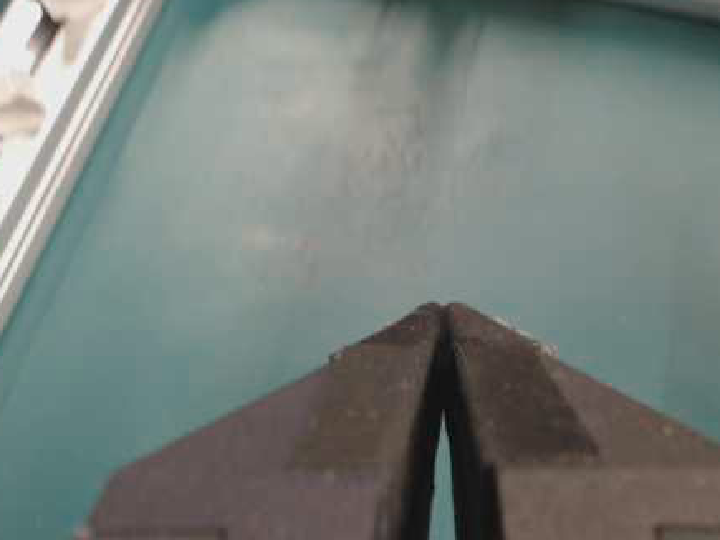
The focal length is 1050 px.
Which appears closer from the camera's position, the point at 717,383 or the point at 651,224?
the point at 717,383

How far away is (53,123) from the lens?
0.30m

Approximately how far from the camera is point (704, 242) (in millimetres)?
317

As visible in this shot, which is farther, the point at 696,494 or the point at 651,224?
the point at 651,224

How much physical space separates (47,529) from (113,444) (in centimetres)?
2.7

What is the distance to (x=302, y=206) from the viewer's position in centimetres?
32.0

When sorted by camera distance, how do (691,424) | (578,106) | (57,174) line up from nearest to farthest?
(691,424) < (57,174) < (578,106)

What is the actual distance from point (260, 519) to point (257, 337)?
8.69 inches

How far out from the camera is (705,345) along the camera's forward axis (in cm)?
29.7

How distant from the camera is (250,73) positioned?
1.144 feet

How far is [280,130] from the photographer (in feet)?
1.10

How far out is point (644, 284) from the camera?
0.31 m

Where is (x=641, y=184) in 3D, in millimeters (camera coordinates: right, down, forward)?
(88, -27, 328)

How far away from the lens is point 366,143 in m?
0.33

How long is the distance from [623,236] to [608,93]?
0.189 feet

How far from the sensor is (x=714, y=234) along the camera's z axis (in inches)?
12.54

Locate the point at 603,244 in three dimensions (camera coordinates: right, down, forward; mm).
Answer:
(73, -8, 316)

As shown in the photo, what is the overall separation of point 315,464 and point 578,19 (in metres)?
0.31

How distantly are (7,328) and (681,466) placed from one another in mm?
246

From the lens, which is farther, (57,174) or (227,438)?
(57,174)

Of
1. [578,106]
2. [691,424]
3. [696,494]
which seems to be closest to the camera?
[696,494]

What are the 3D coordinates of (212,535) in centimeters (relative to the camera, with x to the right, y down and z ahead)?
(-1.0, 1.9, 7.4)

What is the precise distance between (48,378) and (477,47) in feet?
0.58
